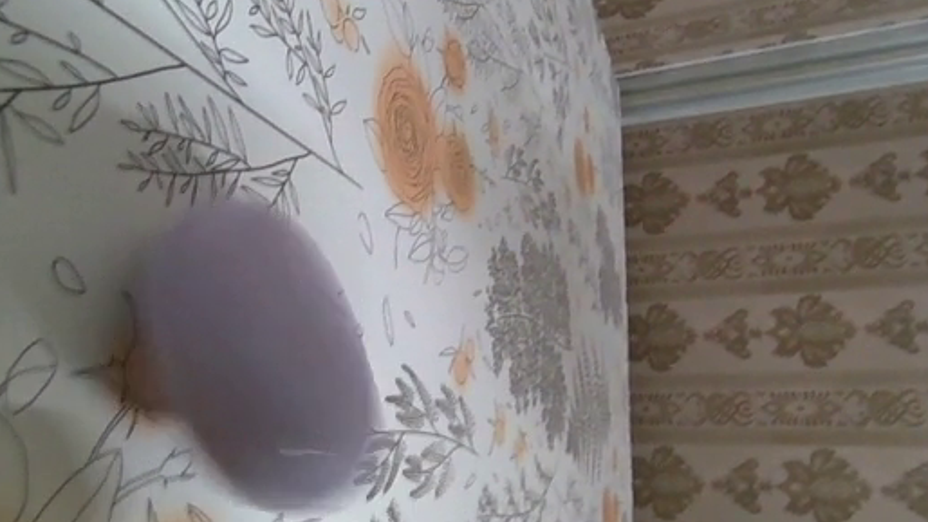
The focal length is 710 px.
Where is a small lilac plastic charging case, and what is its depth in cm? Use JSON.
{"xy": [259, 358], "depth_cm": 12.9}
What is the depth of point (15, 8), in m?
0.090
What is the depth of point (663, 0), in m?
0.617
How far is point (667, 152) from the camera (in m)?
0.733
